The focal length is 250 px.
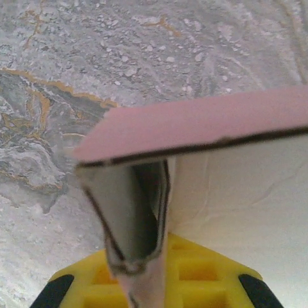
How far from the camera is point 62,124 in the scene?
0.432 ft

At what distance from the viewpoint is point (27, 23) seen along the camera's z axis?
0.13m

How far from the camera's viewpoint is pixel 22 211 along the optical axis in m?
0.13

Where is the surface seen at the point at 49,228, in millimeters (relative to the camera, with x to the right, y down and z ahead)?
(-56, 40, 132)

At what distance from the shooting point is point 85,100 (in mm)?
133

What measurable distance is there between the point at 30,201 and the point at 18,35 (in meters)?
0.09

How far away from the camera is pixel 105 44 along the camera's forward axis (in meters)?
0.13

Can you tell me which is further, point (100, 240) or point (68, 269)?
point (100, 240)

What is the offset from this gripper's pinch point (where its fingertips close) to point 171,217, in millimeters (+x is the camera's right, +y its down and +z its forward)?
(10, 0, 46)

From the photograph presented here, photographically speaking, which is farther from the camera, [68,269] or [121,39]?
[121,39]

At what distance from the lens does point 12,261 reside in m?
0.13

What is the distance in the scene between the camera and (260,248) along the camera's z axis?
5.79 inches

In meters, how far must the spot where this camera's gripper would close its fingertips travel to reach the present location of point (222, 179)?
0.06

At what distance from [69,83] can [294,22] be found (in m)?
0.13

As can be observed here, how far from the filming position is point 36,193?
0.13m

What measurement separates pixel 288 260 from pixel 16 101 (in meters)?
0.18

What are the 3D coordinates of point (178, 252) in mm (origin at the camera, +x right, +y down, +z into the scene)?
(7, 30, 75)

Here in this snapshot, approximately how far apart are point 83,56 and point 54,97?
0.087 feet

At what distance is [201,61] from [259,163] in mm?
65

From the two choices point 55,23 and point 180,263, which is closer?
point 180,263

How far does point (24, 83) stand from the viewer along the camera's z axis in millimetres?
129

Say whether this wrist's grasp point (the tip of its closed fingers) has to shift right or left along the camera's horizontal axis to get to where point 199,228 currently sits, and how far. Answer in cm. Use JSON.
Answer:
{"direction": "right", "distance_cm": 2.6}

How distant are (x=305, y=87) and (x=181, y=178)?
8.9cm

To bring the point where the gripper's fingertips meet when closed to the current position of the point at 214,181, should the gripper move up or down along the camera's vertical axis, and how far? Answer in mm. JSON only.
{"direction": "up", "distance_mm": 20}

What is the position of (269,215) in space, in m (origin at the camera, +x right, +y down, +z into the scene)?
(0.067, 0.036, 0.145)
